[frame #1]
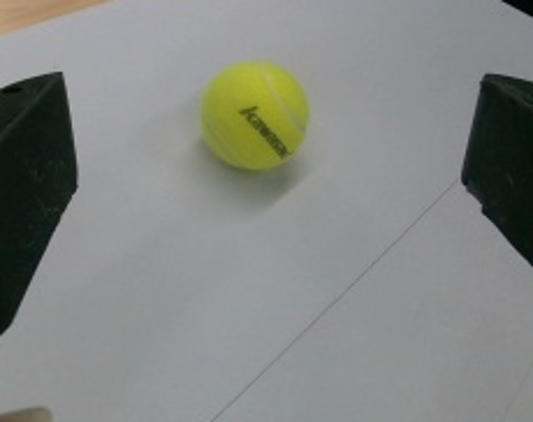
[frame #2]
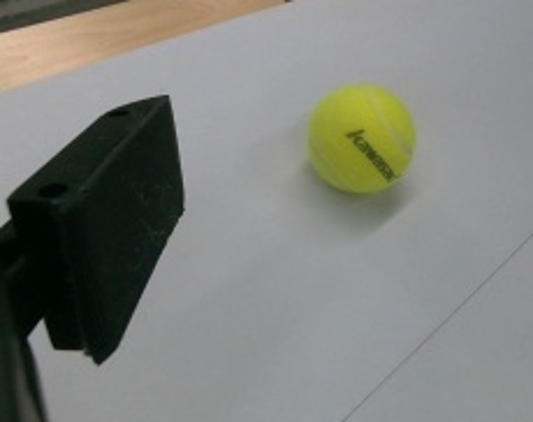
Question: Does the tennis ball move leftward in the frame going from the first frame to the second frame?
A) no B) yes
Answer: A)

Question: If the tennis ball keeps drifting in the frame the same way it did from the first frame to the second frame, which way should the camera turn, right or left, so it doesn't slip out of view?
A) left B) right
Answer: B)

